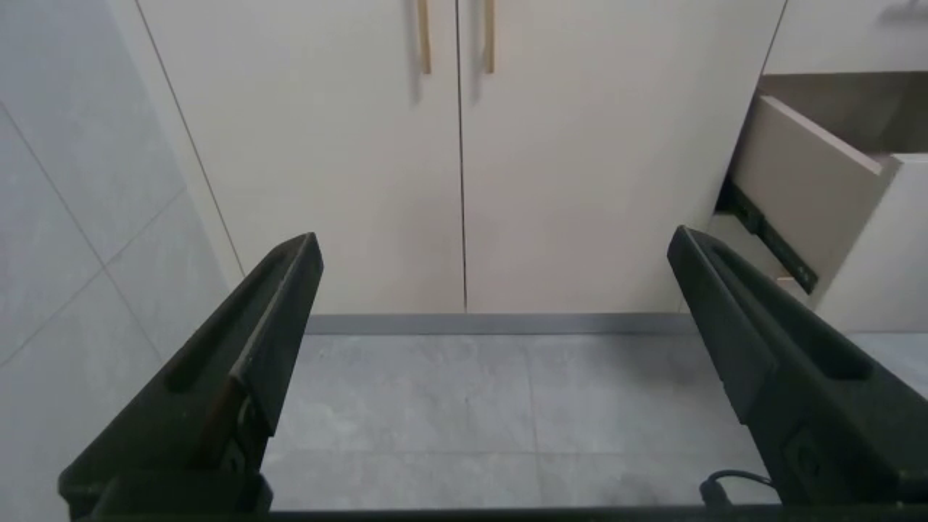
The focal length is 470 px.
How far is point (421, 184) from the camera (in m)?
0.742
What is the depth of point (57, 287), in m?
0.515
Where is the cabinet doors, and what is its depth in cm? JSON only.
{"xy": [580, 160], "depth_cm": 70.9}
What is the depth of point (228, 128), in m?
0.686
